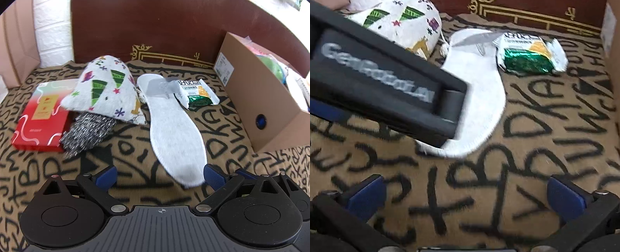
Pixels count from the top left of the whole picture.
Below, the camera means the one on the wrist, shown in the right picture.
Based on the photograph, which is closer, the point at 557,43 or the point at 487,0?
the point at 557,43

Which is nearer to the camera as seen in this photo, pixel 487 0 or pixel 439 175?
pixel 439 175

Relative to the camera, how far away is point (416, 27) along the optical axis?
0.244 metres

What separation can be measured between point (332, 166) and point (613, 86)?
0.873 ft

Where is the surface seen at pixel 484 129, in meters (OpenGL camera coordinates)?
(0.014, -0.003, -0.190)

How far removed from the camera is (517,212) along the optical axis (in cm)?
14.0

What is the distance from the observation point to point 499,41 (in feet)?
0.858

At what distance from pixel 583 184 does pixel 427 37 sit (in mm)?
199

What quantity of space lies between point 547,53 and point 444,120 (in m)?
0.190

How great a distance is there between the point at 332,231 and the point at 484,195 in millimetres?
95

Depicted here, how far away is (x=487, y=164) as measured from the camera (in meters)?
0.167

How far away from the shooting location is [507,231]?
0.131 m

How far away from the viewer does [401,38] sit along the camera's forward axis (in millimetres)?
231

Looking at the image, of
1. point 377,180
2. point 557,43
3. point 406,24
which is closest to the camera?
point 377,180

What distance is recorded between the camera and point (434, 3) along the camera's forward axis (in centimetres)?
41.3

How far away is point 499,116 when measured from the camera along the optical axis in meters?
0.203

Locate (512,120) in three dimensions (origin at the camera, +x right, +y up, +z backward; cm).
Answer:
(3.7, 0.5, -20.1)
